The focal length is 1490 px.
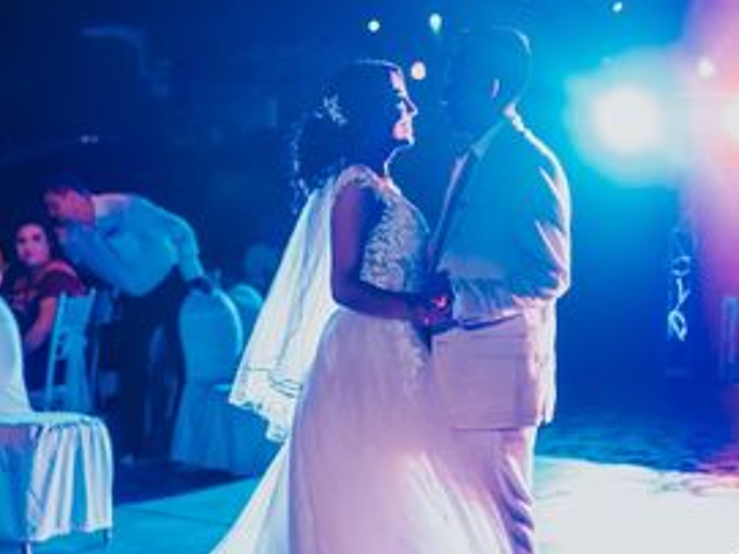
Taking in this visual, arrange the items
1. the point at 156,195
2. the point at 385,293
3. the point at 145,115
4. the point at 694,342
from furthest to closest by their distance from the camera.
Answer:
the point at 145,115 → the point at 156,195 → the point at 694,342 → the point at 385,293

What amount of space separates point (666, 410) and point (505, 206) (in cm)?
617

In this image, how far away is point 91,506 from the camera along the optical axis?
237 inches

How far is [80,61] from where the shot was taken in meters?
19.8

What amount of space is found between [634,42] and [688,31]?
2317 millimetres

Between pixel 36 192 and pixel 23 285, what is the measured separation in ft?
30.0

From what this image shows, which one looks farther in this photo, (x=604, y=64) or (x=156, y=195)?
(x=156, y=195)

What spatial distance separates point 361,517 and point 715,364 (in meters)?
7.42

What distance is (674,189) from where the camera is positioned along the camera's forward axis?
35.1ft

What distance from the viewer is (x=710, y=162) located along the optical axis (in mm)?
11050

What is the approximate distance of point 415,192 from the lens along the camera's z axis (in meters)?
14.3

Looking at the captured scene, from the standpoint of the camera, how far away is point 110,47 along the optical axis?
20.5 m

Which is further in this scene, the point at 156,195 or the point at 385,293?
the point at 156,195

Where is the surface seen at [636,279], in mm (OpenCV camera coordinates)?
(2167, 21, 12009)

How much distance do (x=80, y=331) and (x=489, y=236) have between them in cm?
441

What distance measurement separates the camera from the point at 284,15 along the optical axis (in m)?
20.0

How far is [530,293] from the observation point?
3.72 m

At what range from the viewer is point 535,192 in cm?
372

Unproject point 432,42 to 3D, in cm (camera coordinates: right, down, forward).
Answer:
(77, -288, 1807)

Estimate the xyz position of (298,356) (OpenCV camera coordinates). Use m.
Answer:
(-0.19, 0.22, 4.14)

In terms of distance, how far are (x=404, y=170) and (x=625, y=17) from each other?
263 centimetres

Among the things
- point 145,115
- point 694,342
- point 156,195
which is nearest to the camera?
point 694,342

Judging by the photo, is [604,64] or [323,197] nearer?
[323,197]
